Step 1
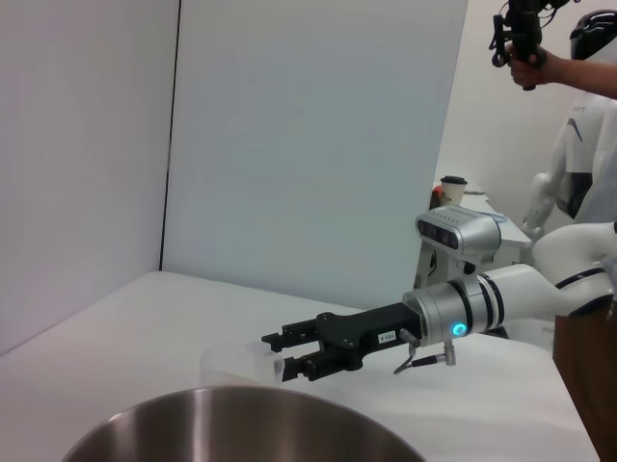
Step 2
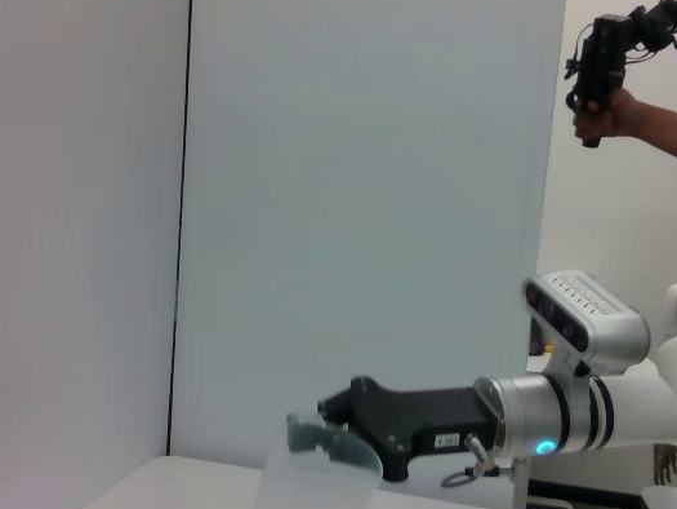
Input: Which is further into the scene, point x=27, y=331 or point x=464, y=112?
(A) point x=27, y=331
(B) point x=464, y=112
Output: B
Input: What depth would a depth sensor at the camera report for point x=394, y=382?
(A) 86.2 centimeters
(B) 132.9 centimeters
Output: A
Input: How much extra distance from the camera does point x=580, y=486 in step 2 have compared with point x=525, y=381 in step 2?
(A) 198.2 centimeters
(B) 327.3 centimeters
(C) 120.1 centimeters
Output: A
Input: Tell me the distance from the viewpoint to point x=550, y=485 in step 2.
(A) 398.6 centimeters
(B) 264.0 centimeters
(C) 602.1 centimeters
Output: B
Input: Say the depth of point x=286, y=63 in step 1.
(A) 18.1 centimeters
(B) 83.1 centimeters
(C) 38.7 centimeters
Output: B
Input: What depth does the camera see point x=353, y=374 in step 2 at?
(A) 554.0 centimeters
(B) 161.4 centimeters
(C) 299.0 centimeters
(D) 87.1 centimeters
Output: D
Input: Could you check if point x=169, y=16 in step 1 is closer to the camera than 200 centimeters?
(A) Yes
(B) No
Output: A
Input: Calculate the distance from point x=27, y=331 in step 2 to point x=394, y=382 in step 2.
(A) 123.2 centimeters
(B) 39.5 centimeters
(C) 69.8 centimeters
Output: B
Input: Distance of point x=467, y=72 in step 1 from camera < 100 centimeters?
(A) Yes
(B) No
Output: B
